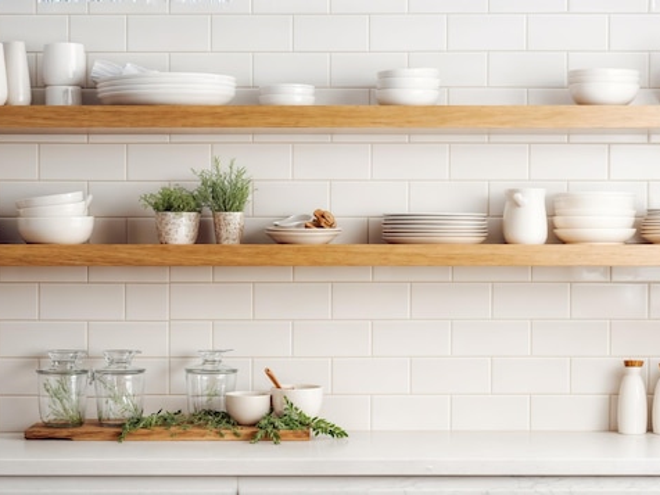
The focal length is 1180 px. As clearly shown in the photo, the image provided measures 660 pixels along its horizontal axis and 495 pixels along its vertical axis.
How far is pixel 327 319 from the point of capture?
146 inches

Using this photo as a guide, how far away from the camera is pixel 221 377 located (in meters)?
3.58

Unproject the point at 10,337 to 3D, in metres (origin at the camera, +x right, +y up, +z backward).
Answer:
(-1.00, -0.28, -3.73)

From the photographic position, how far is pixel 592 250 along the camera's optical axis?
3376mm

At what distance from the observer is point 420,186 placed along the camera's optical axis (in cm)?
369

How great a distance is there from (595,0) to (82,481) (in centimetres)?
211

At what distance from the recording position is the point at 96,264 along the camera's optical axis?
3436mm

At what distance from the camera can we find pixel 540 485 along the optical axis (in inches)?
124

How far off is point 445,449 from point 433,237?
2.02 feet

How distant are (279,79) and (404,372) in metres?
1.00

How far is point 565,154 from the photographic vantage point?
3675 mm

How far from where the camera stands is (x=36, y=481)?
319cm

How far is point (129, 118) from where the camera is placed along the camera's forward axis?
342 centimetres

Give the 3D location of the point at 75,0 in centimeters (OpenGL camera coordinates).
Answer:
(-80, 78, -373)

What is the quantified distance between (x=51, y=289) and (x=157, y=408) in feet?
1.64

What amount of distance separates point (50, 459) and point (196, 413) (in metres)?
0.52

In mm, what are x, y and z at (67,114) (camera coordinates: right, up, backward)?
(-761, 386, -3437)

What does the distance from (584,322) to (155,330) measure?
1.35 meters
